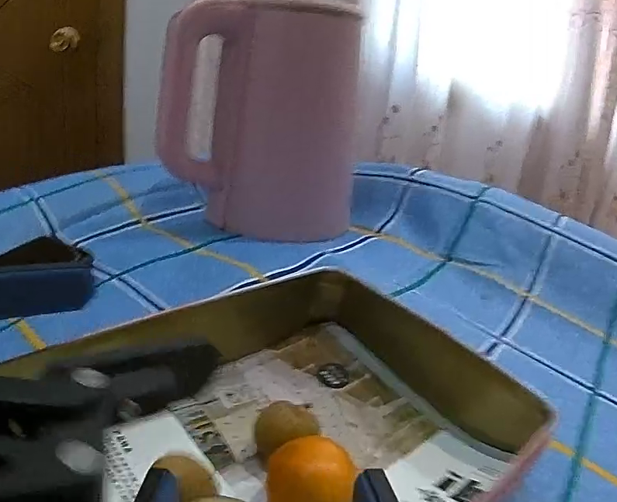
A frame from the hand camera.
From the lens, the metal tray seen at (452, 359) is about 21.5cm away.
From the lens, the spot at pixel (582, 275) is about 36.2cm away.
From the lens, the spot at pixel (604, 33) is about 109.3cm away.
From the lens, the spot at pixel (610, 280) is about 35.0cm away.
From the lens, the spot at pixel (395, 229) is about 45.7cm away.
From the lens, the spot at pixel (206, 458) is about 18.2cm away.
